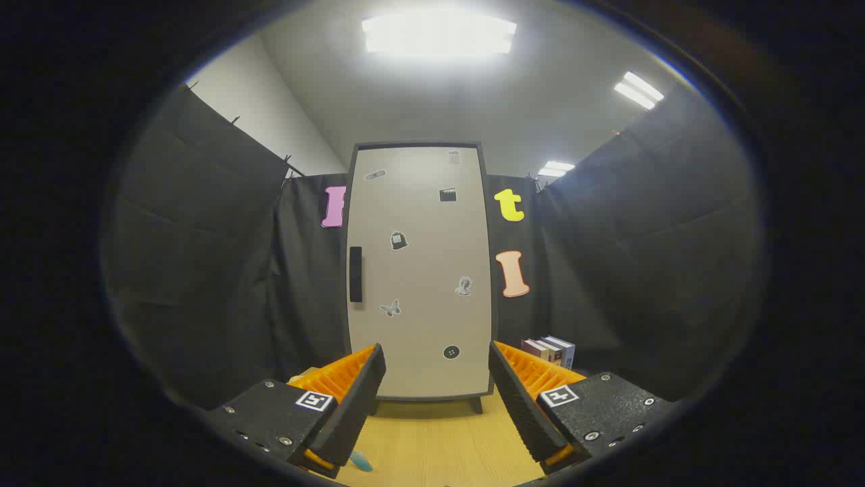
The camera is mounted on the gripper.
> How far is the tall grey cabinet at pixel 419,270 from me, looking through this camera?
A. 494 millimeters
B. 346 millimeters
A. 494 millimeters
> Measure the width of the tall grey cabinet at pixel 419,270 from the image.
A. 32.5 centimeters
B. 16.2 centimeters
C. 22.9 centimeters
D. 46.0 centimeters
A. 32.5 centimeters
